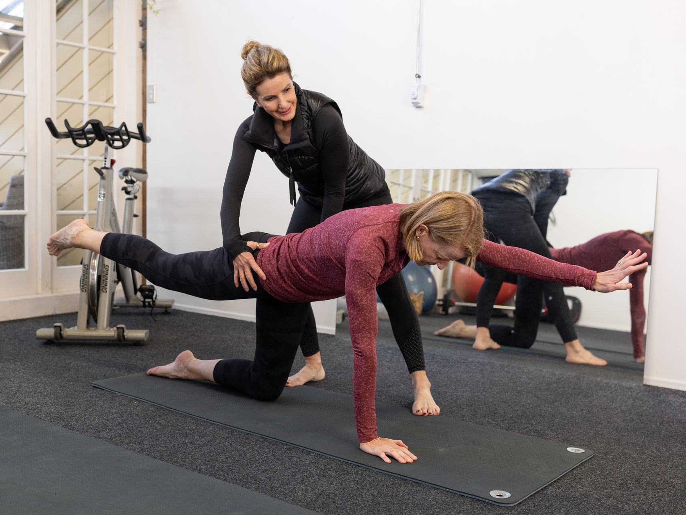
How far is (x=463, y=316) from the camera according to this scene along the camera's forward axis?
3400 mm

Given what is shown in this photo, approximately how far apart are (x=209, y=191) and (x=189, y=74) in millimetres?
779

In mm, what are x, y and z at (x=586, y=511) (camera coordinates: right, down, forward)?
(598, 624, 1603)

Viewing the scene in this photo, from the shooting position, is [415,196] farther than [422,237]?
Yes

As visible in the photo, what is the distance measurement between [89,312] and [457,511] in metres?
2.37

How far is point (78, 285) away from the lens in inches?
171

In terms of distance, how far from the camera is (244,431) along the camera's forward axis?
2076 millimetres

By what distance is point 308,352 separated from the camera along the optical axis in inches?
106

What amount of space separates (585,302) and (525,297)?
0.29 meters

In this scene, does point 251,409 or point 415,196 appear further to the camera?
point 415,196

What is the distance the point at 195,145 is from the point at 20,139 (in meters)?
1.03

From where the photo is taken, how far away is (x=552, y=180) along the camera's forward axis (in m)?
3.10

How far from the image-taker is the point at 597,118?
2969 millimetres

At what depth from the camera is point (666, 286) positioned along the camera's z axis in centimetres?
286

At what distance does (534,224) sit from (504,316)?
0.49 metres

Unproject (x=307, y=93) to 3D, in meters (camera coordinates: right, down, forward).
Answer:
(-0.12, -0.54, 2.18)

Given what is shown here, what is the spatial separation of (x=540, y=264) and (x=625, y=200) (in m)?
1.27

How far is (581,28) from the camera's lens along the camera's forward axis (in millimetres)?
2968

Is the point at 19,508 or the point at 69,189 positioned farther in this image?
the point at 69,189

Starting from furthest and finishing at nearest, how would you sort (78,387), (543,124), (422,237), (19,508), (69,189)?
1. (69,189)
2. (543,124)
3. (78,387)
4. (422,237)
5. (19,508)

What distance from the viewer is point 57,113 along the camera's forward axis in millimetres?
4171

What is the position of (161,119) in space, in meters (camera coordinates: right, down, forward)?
(-1.23, -0.93, 4.45)

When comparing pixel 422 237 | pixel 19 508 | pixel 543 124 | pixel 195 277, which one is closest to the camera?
pixel 19 508
